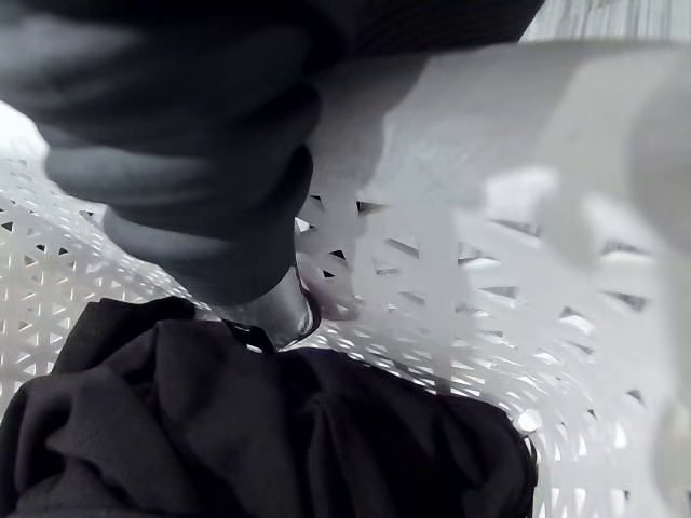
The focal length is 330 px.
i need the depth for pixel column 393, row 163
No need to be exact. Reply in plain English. Depth: 69 millimetres.
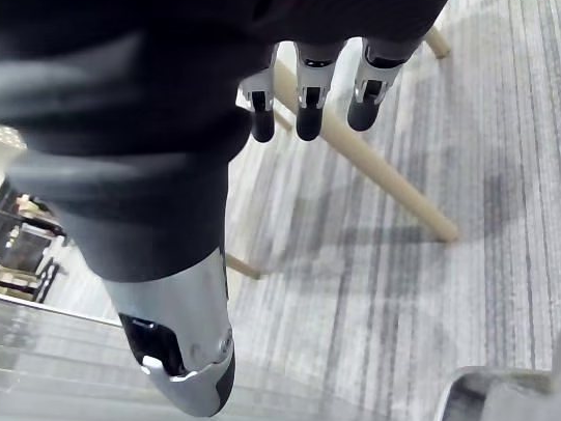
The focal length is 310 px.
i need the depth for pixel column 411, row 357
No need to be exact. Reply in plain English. Depth: 464 millimetres.
